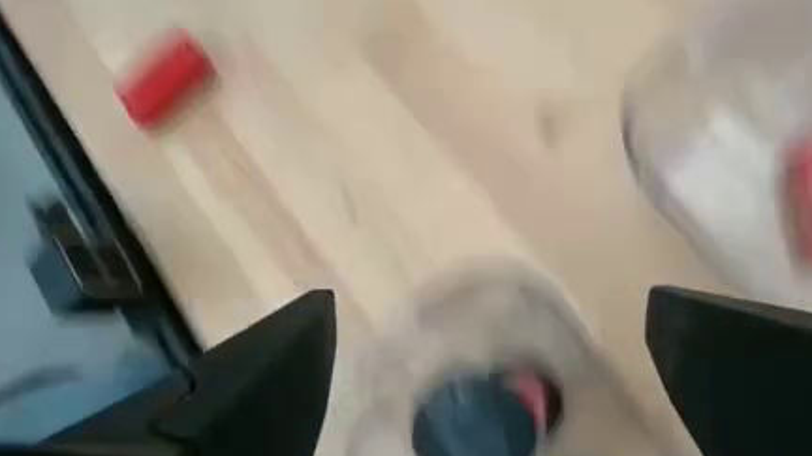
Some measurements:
### Ignoring left-right and up-down, how far ahead of the fingers along the gripper's pointing direction is the black disc at pixel (474, 428)?
a: 0.04m
b: 0.08m
b

### Where does the black disc at pixel (474, 428) lie vertically with respect to the gripper's line of approach, according to the wrist camera?
a: 0.09m up
b: 0.09m down
b

